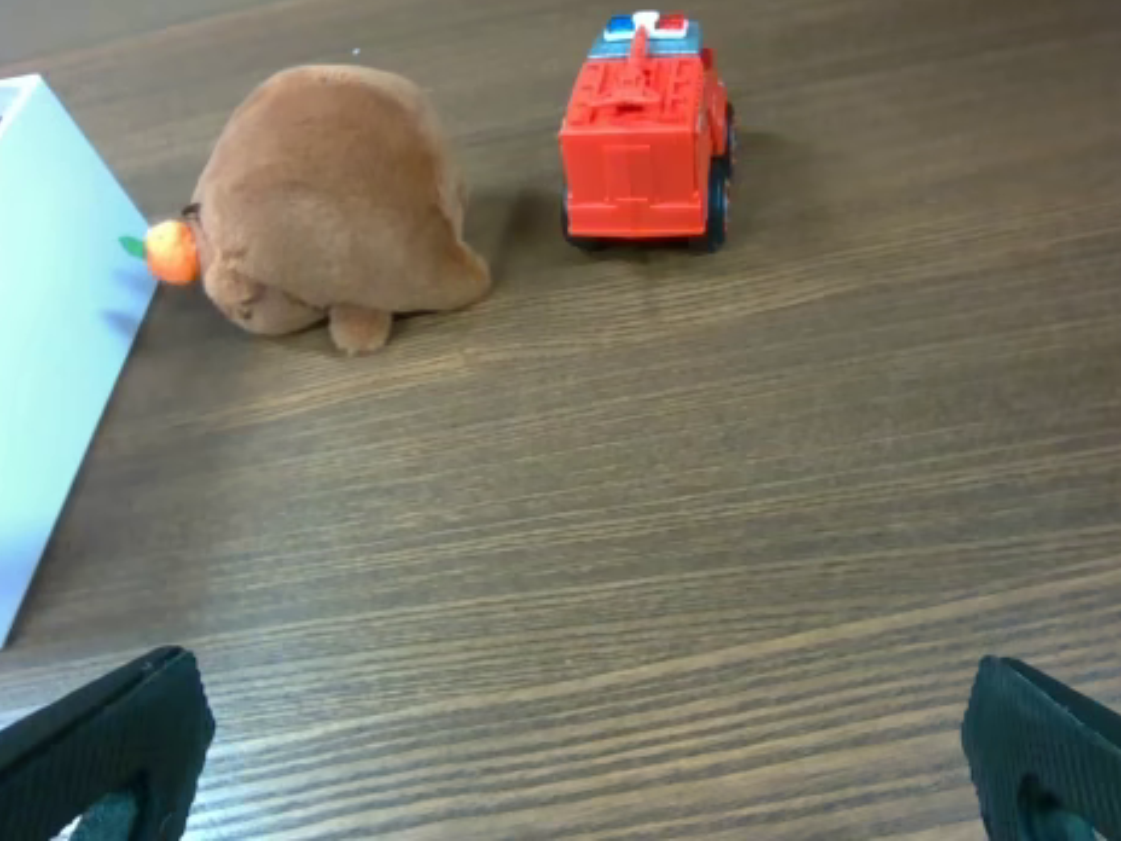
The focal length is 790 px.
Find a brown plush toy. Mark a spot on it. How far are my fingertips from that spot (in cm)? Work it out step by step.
Where the fingertips would meet: at (583, 691), depth ≈ 9.5 cm
Brown plush toy: at (315, 235), depth ≈ 26.9 cm
Forward = object depth − fingertip depth = 26.9 − 9.5 = 17.4 cm
Right of the fingertips ≈ -9.3 cm
Down from the fingertips ≈ -9.3 cm
Straight-line distance = √(forward² + right² + down²) = √(17.4² + (-9.3)² + (-9.3)²) = 21.8 cm
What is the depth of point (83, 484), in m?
0.28
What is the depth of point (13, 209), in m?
0.27
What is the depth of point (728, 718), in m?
0.20
